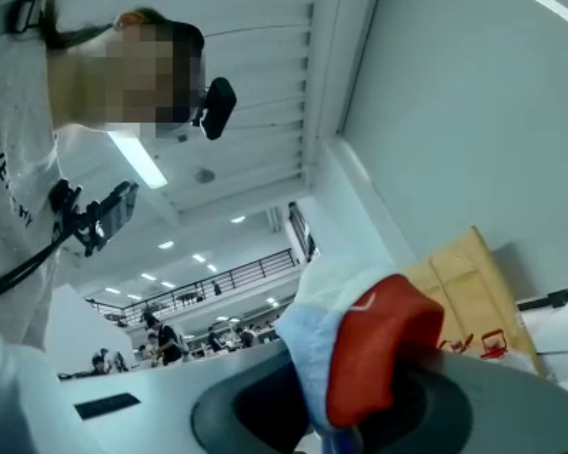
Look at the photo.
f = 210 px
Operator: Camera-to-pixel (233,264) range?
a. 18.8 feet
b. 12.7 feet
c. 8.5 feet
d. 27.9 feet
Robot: a. 18.8 feet
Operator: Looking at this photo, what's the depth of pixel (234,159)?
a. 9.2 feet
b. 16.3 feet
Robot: a. 9.2 feet
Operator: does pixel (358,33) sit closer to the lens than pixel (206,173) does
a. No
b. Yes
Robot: b. Yes
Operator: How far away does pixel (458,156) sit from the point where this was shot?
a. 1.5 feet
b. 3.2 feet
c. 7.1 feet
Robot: b. 3.2 feet
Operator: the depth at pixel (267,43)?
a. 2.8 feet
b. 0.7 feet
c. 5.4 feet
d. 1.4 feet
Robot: c. 5.4 feet
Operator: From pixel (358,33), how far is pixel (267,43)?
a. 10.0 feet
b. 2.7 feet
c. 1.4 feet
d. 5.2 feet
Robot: b. 2.7 feet
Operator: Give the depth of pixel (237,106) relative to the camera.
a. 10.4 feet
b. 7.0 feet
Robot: b. 7.0 feet
